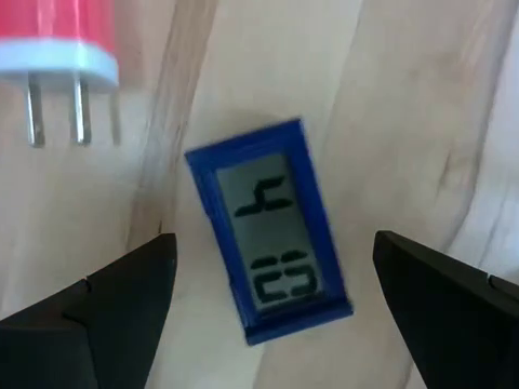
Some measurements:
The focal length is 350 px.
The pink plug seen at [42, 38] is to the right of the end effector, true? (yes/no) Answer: No.
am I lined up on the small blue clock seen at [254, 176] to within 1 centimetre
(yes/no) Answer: No.
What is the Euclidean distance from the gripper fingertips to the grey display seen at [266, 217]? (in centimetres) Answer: Distance is 1.2 centimetres.
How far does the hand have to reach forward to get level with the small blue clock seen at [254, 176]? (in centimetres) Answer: Still 1.1 centimetres.
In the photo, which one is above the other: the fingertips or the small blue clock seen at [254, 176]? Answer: In the photo, the small blue clock seen at [254, 176] is above the fingertips.
